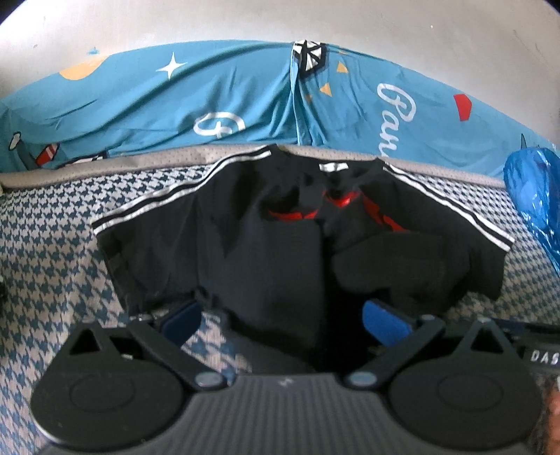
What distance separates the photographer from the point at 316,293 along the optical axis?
0.178 meters

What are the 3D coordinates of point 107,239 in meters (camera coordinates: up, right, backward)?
(0.002, -0.194, -0.236)

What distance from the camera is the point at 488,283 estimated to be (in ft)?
0.865

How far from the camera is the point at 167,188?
0.296 m

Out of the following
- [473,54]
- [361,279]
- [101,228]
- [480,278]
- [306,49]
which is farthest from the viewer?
[473,54]

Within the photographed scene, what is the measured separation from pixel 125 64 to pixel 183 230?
299 millimetres

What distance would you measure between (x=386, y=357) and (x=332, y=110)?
1.255ft

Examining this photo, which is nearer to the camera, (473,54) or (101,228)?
(101,228)

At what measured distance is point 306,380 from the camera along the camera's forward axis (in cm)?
6.0

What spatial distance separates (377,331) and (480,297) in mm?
243

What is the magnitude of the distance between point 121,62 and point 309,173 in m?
0.349

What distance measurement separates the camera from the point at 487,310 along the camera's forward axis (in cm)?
24.5

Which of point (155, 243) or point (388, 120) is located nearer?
point (155, 243)

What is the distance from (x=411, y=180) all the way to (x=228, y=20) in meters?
0.409

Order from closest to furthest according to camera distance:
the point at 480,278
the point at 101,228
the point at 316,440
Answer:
the point at 316,440 < the point at 101,228 < the point at 480,278

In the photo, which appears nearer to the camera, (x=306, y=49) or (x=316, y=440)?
(x=316, y=440)

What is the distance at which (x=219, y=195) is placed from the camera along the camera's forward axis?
0.287 metres

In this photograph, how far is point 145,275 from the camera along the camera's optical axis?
22.5 cm

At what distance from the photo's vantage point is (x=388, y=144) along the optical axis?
41.2 centimetres

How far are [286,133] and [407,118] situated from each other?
21.8 centimetres

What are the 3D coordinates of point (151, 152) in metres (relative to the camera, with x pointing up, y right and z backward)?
(0.135, -0.205, -0.345)

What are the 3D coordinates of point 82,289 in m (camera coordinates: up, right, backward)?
(-0.049, -0.203, -0.199)

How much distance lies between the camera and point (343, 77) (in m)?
0.342
